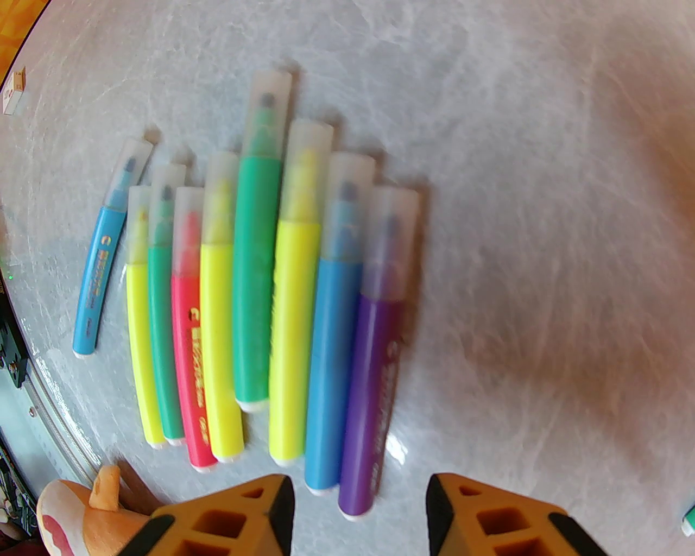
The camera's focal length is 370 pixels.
**Question:** What's the distance to the point at <184, 39> from the camera position?
**Answer:** 132 mm.

**Question:** Estimate the camera's range to the purple pen seen at <374, 380>.
**Answer:** 122 mm.

**Question:** Find the depth of the point at <576, 445>.
**Answer:** 117 mm.

**Question:** I'm wondering how far the purple pen seen at <374, 380> is from the point at <366, 146>.
**Answer:** 82 mm.

**Question:** distance camera the point at <366, 146>
**Answer:** 121 mm.

